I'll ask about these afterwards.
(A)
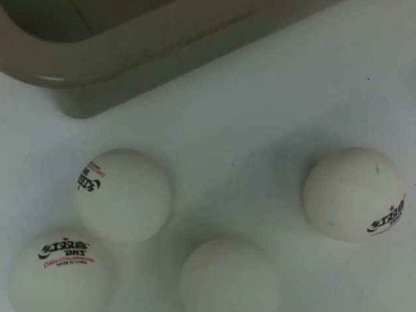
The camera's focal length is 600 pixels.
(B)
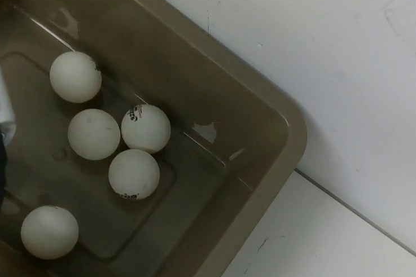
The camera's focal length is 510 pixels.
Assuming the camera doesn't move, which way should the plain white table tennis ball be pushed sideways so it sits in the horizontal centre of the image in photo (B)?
right

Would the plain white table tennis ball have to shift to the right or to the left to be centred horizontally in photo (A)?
right

